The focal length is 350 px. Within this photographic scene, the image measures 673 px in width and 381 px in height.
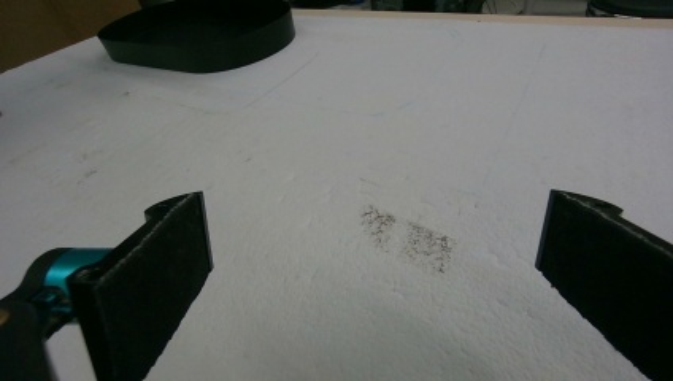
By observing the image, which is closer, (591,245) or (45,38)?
(591,245)

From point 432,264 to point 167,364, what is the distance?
0.395ft

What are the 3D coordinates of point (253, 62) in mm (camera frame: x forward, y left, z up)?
(371, 89, 137)

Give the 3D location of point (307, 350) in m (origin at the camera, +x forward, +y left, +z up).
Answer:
(0.137, 0.012, -0.064)

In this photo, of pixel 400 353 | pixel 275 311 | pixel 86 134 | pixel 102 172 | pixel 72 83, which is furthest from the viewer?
pixel 72 83

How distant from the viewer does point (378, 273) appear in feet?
0.516

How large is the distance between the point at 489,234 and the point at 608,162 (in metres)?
0.085

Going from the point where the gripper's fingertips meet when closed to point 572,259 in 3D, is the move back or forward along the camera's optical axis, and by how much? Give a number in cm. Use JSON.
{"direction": "back", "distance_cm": 3.2}

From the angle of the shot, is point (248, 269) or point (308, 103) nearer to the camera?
point (248, 269)

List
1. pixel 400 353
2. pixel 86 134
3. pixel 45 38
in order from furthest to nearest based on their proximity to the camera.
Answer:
pixel 45 38 > pixel 86 134 > pixel 400 353

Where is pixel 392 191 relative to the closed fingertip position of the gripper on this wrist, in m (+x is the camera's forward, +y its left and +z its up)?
(0.082, -0.023, 0.006)

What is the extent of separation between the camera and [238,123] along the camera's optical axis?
0.280 metres

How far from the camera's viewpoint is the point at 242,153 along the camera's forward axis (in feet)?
0.810

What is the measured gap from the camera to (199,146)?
0.860 feet

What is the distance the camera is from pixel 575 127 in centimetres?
21.0

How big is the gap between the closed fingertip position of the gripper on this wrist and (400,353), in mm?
60

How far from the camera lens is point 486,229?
16.6 centimetres

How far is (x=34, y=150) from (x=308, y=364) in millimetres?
324

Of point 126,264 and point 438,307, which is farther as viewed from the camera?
point 438,307

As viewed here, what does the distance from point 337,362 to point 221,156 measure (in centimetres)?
16.9

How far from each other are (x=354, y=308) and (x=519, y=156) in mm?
132

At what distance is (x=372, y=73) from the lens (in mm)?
308

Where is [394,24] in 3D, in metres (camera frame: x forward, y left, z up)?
(0.391, -0.066, 0.188)

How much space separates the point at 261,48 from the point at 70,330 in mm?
303

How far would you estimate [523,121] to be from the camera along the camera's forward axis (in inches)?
8.80

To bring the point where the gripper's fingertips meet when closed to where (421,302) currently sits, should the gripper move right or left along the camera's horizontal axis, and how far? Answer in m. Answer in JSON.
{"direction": "right", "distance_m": 0.027}

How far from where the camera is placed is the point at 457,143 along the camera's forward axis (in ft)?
0.712
